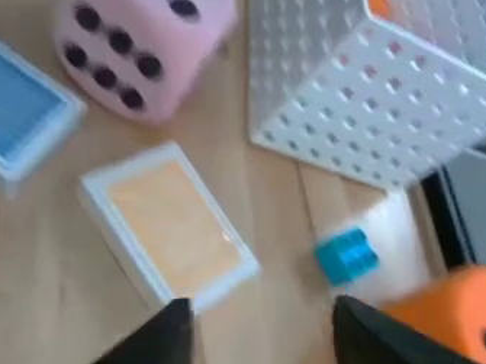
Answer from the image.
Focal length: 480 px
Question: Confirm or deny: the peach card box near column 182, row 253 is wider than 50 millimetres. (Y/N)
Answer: Y.

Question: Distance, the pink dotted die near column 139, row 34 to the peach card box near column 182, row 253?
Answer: 114 millimetres.

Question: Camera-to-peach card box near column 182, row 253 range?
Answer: 256 millimetres.

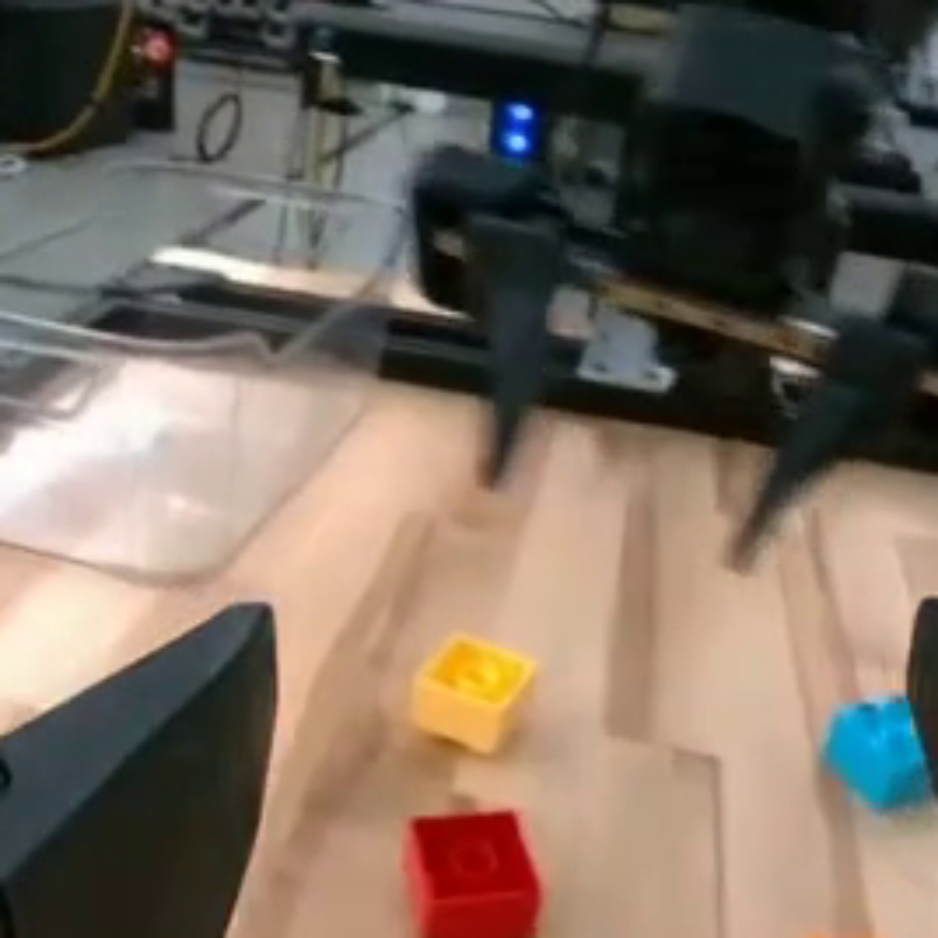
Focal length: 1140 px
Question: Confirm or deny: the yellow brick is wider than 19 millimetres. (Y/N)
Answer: Y.

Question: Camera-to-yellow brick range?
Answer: 385 millimetres.

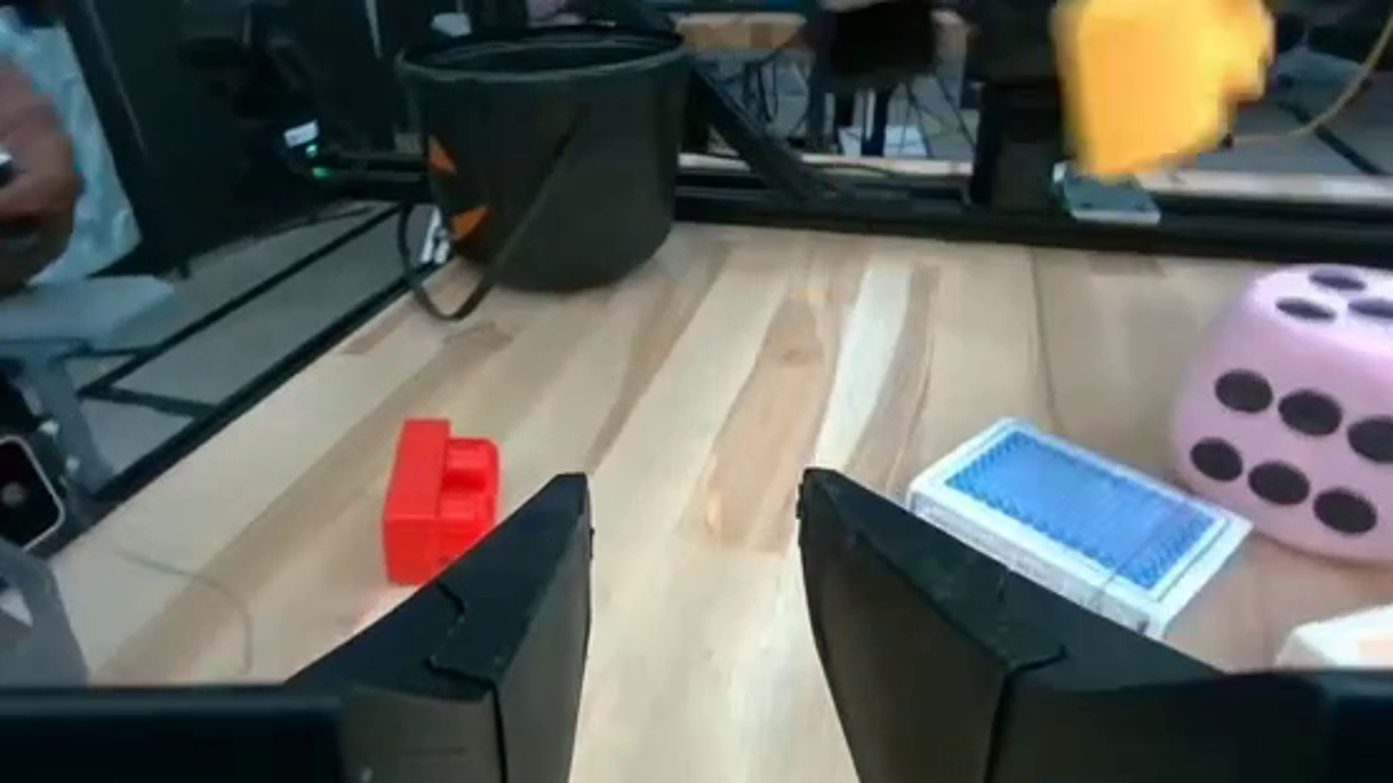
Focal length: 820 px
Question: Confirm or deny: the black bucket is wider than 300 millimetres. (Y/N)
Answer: N.

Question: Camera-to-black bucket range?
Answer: 426 millimetres.

